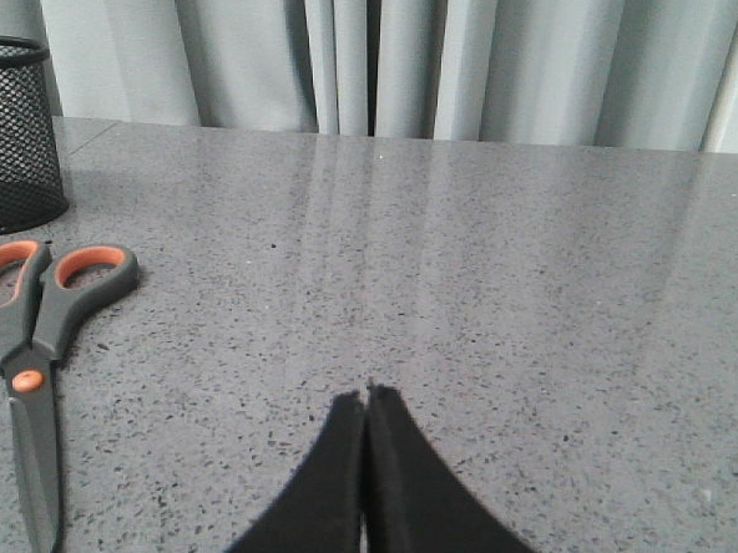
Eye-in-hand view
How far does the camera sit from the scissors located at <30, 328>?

26.1 centimetres.

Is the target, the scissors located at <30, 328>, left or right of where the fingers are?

Left.

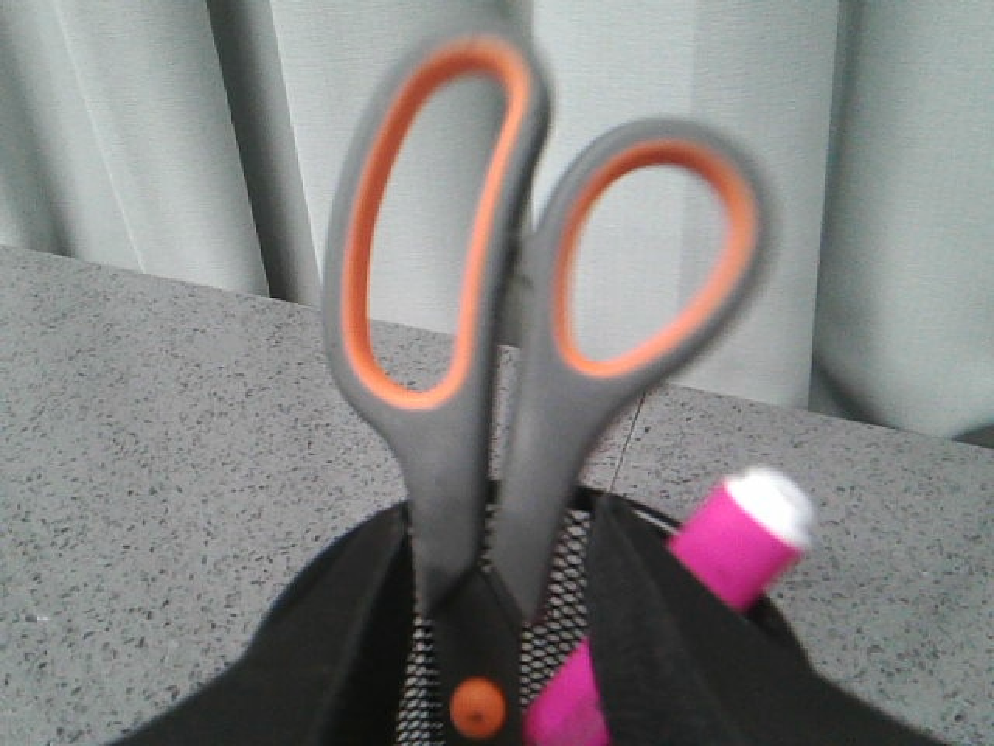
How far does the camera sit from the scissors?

11.1 centimetres.

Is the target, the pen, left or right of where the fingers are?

Right.

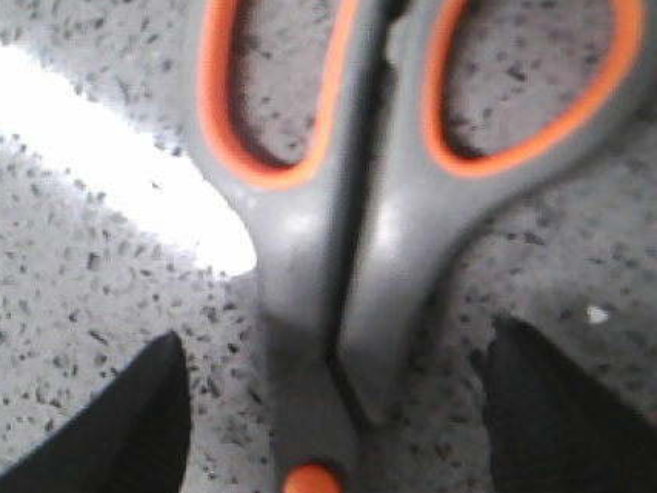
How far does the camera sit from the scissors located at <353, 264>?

13.3 centimetres.

